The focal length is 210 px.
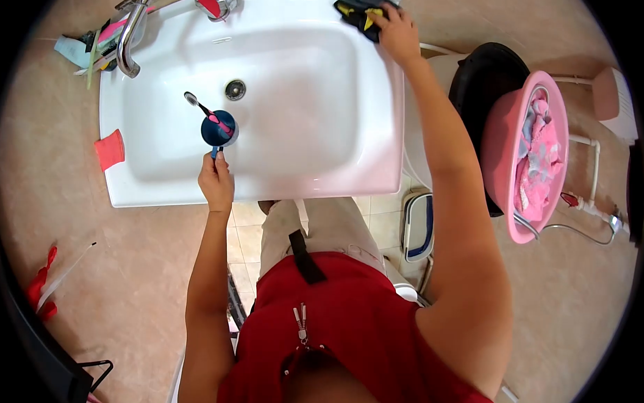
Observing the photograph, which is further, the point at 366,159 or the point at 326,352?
the point at 366,159

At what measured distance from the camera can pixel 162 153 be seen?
430mm

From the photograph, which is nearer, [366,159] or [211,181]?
[211,181]

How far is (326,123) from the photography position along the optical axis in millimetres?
494

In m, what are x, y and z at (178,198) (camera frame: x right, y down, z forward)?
(-0.371, -0.005, 0.463)

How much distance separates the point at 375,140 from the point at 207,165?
1.164 feet

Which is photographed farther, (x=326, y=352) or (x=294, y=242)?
(x=294, y=242)

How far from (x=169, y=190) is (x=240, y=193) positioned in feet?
0.701

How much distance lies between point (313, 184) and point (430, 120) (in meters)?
0.282

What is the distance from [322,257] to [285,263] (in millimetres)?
85

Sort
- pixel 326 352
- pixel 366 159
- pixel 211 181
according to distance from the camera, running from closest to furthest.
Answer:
pixel 326 352 < pixel 211 181 < pixel 366 159

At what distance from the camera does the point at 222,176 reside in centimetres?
38.2

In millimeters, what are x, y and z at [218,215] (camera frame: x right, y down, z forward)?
(-202, 28, 383)

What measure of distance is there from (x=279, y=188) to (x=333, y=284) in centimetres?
24.5

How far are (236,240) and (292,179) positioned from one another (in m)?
1.039

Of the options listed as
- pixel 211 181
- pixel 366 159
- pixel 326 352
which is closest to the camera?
pixel 326 352

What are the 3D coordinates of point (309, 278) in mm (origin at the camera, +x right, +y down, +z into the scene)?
(-21, 134, 353)

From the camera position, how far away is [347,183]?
47.8 centimetres

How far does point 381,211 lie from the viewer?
1.425 meters

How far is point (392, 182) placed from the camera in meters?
0.467

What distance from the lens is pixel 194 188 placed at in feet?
1.494

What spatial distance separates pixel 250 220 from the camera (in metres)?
1.296

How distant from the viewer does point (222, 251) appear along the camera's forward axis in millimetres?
390
